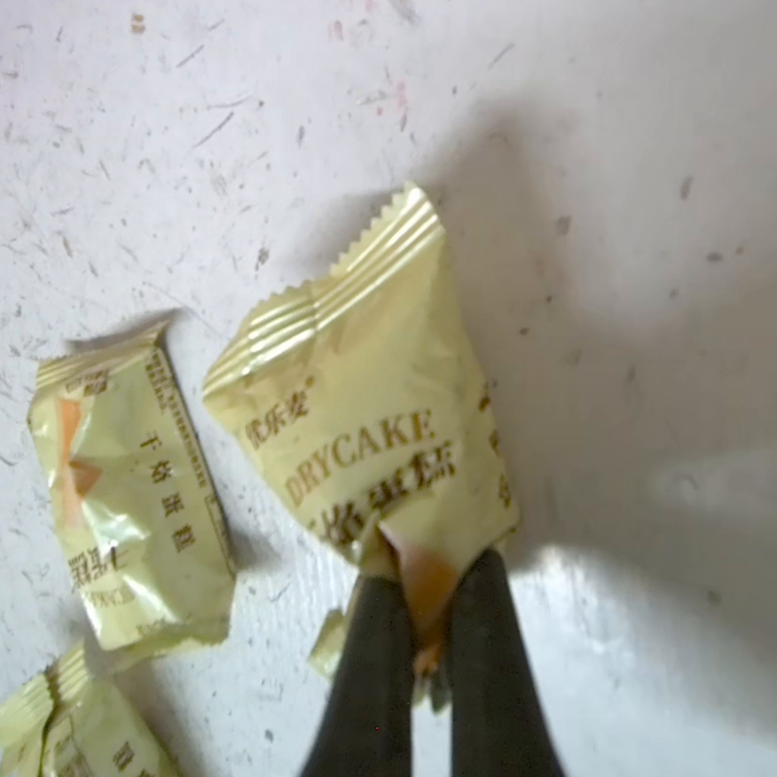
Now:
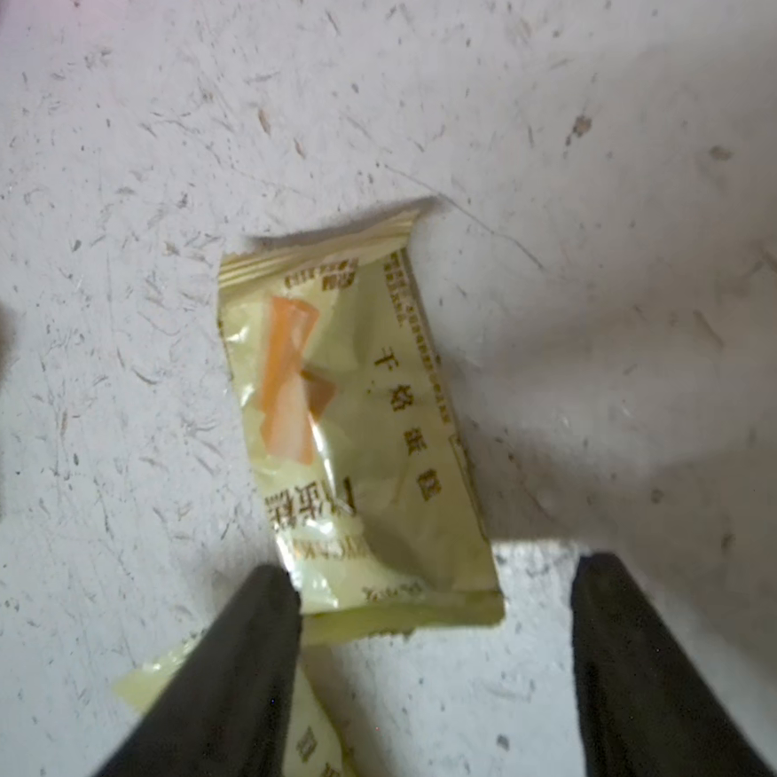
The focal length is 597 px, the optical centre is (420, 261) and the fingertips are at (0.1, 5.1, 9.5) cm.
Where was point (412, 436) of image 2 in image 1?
[170, 502]
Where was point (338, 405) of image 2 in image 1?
[103, 485]
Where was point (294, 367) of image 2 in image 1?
[68, 458]
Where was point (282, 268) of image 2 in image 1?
[70, 374]
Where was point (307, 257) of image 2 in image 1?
[86, 365]
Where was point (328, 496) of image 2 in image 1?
[104, 557]
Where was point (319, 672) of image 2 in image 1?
[146, 697]
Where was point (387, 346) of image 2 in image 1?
[151, 431]
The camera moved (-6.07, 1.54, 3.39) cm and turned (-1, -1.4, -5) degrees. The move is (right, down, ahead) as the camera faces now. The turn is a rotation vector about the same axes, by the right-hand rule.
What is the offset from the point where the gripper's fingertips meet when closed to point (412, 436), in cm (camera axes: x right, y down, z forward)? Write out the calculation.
Same point in image 1: (170, 502)
Lens distortion: small
Without the rotation = (170, 502) rotated by (1, 1.4, 5) degrees = (169, 466)
Disparity in x = 169 - 412 = -243 px
Pixels from centre = 169 - 420 = -251 px
Depth = (focal length * move right - pixels from centre * move ahead) / disparity = (597 * (-6.07) - (-251) * 3.39) / (-243) = (-3623.79 - (-850.89)) / (-243) = -2772.9 / (-243) = 11.4 cm
Right of the camera ≈ -0.2 cm
Down from the camera ≈ 3.1 cm
From the fingertips = (right, down, depth) - fingertips = (-0.2, 3.1, 11.4) - (0.1, 5.1, 9.5) = (-0.3, -2.0, 1.9) cm
Between the fingers? no
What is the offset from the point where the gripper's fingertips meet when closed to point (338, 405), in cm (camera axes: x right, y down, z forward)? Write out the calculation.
Same point in image 1: (103, 485)
Lens distortion: small
Without the rotation = (103, 485) rotated by (1, 1.4, 5) degrees = (106, 443)
Disparity in x = 106 - 338 = -232 px
Pixels from centre = 106 - 420 = -314 px
Depth = (focal length * move right - pixels from centre * move ahead) / disparity = (597 * (-6.07) - (-314) * 3.39) / (-232) = (-3623.79 - (-1064.46)) / (-232) = -2559.33 / (-232) = 11.0 cm
Right of the camera ≈ -1.5 cm
Down from the camera ≈ 2.5 cm
From the fingertips = (right, down, depth) - fingertips = (-1.5, 2.5, 11.0) - (0.1, 5.1, 9.5) = (-1.6, -2.6, 1.5) cm
Between the fingers? no
